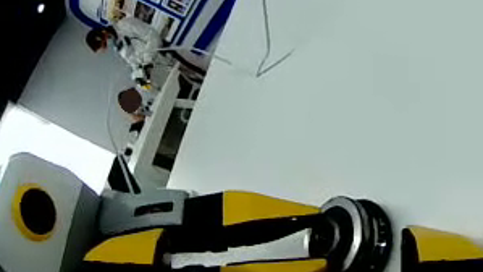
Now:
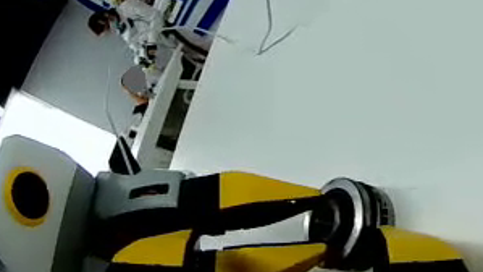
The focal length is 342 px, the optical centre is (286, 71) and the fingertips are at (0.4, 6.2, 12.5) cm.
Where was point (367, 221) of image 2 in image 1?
[365, 237]
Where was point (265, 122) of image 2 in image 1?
[263, 142]
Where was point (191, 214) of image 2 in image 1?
[194, 231]
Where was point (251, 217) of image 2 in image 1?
[253, 234]
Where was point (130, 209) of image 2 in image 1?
[134, 226]
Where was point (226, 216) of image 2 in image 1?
[229, 233]
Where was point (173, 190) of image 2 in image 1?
[177, 208]
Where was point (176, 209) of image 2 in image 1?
[181, 226]
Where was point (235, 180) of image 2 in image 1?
[237, 199]
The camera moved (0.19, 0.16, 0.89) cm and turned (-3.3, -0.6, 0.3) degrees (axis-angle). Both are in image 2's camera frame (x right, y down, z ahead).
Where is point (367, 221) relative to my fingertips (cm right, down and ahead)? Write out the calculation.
Match in image 1: (365, 237)
Lens distortion: too large to triangulate
Depth by eye ≈ 12.5 cm
Right of the camera ≈ 3.2 cm
Down from the camera ≈ 6.0 cm
Offset = (right, down, depth) - fingertips = (3.2, 6.0, 12.5) - (0.4, 6.2, 12.5) = (2.8, -0.2, 0.0) cm
Between the fingers? maybe
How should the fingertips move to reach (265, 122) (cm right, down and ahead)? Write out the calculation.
Match in image 1: (263, 142)
Lens distortion: small
Without the rotation = (263, 142) rotated by (3.3, 0.6, -0.3) degrees = (267, 122)
Parallax in x = 267 - 265 = 2 px, too small to triangulate
Depth by eye ≈ 30.6 cm
Right of the camera = (x - centre x) · depth / focal length = (265 - 286) · 30.6 / 342 = -1.9 cm
Down from the camera = (y - centre y) · depth / focal length = (122 - 71) · 30.6 / 342 = 4.6 cm
Offset = (right, down, depth) - fingertips = (-1.9, 4.6, 30.6) - (0.4, 6.2, 12.5) = (-2.3, -1.6, 18.1) cm
Between the fingers? no
